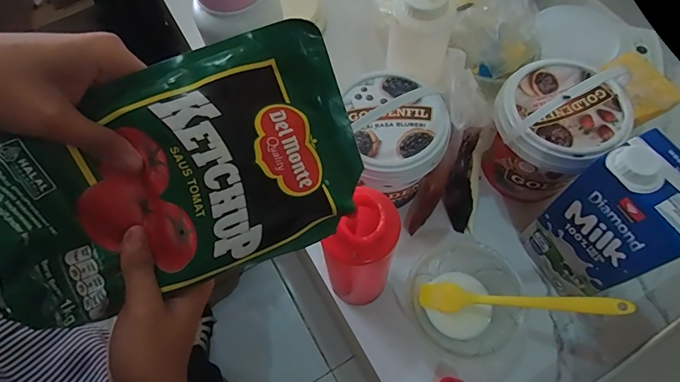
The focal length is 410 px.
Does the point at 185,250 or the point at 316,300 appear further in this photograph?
the point at 316,300

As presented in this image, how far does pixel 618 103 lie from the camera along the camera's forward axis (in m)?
0.422

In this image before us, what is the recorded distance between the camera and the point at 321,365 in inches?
46.74

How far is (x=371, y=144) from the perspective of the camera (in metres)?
0.416

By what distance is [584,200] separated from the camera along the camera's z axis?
36.7 cm

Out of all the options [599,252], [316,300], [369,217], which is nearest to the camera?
[369,217]

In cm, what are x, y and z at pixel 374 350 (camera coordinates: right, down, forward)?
(3.9, 18.0, 46.4)

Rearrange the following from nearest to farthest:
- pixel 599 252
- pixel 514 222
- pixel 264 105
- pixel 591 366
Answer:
pixel 264 105, pixel 599 252, pixel 591 366, pixel 514 222

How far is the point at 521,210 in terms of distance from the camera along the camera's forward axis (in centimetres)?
50.5

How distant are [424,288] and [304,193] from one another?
25.1 centimetres

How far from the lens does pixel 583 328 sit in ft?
1.486

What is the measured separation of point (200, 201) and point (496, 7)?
0.440 metres

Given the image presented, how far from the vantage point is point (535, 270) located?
48.4cm

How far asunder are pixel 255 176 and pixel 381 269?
0.235m

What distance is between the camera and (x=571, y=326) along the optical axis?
45.5 centimetres

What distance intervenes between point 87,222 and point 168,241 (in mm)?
51

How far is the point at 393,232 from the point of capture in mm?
313

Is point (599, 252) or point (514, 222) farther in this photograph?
point (514, 222)

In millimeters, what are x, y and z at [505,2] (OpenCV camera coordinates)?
(205, -233, 511)

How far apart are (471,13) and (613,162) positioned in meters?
0.274

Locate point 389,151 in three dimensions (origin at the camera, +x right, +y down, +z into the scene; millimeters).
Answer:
(50, -40, 412)

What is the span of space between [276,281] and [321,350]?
0.253 metres
